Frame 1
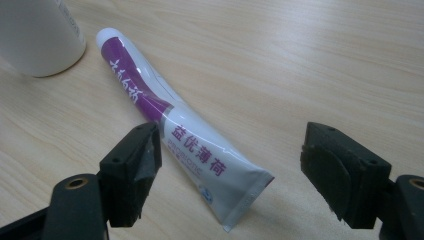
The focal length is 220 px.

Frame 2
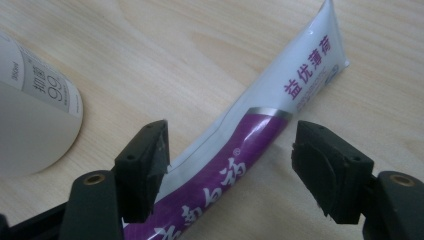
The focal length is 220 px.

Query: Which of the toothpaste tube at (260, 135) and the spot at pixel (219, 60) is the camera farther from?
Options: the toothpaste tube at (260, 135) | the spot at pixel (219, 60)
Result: the spot at pixel (219, 60)
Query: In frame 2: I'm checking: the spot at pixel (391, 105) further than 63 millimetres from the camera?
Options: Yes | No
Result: Yes
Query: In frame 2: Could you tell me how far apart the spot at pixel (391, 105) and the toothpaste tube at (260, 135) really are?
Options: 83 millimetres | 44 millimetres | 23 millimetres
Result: 83 millimetres
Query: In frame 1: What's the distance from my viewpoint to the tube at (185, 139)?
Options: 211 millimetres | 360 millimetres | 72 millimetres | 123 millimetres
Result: 123 millimetres
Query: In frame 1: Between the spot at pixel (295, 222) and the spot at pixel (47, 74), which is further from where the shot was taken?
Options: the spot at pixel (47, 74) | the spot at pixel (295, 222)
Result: the spot at pixel (47, 74)
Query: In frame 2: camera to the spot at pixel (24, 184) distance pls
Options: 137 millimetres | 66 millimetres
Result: 137 millimetres
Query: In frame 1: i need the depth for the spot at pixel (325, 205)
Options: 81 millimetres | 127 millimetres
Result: 127 millimetres
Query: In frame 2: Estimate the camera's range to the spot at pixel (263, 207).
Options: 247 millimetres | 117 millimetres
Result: 117 millimetres
